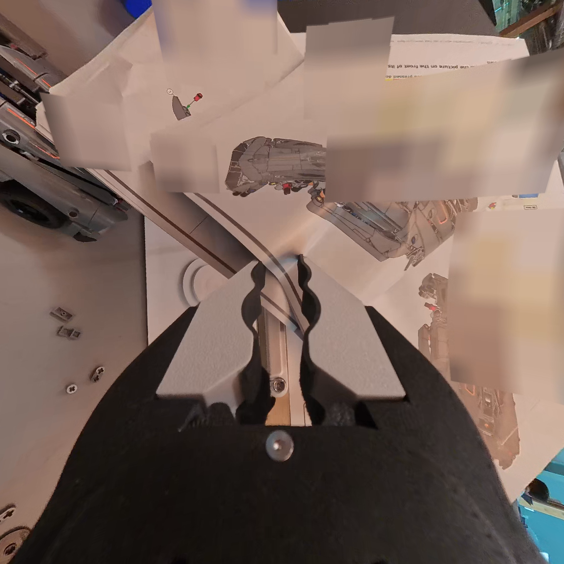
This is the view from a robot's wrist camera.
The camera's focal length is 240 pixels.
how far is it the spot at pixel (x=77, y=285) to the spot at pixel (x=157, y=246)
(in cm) 9.0
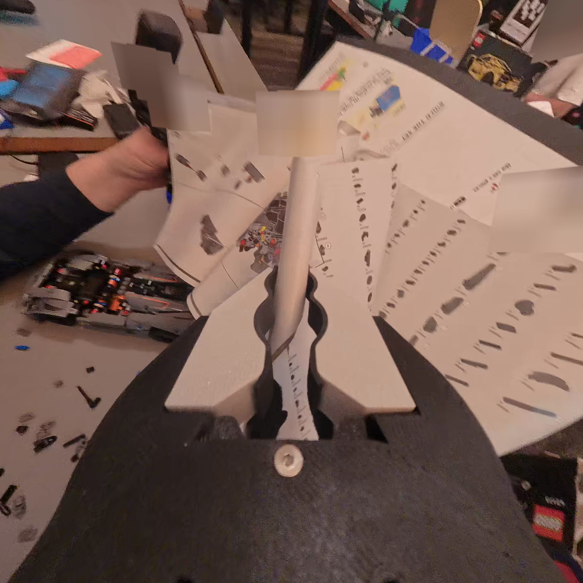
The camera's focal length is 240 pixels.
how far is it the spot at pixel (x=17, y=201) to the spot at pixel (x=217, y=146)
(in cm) 30.5
